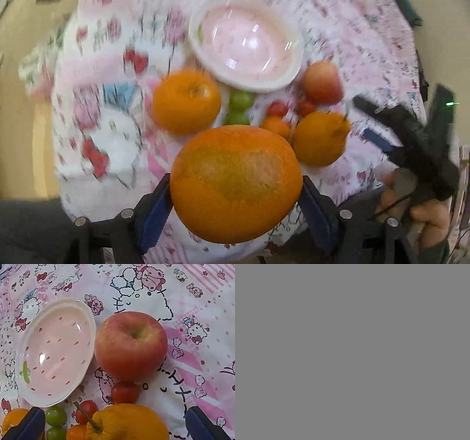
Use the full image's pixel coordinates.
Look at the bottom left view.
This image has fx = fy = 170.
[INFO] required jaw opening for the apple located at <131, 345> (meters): 0.078
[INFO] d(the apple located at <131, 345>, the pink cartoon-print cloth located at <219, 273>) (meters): 0.171
